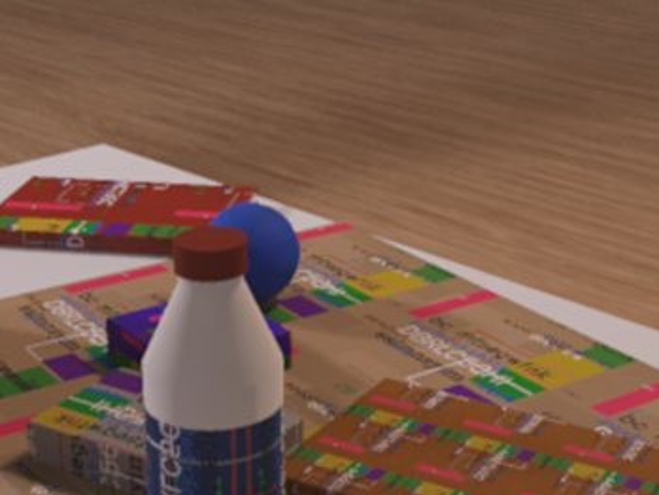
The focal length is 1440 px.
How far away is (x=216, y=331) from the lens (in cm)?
57.2

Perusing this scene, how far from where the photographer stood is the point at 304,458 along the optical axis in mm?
751

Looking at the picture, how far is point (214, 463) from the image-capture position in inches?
22.87

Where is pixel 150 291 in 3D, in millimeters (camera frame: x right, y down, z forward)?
(-123, 30, 991)

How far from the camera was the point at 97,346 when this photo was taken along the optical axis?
0.905 metres

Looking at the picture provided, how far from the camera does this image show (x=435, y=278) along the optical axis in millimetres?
1015

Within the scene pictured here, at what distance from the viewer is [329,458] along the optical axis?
29.55 inches

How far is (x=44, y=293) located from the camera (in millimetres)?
987

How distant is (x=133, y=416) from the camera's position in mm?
765
